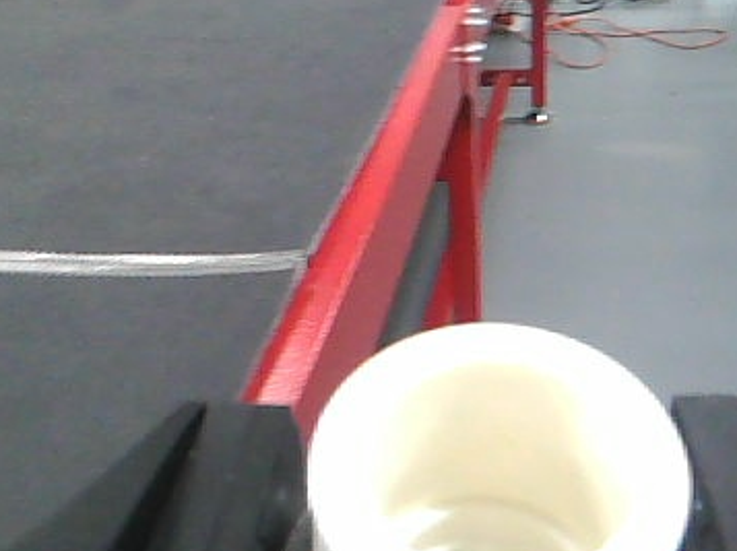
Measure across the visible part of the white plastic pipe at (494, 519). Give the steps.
Real size ~ 3.4 cm
Edges: (312, 519), (686, 519)
Size in pixels = 686 - 312 = 374 px
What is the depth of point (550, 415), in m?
0.11
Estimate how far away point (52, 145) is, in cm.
96.4
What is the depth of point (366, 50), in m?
1.16
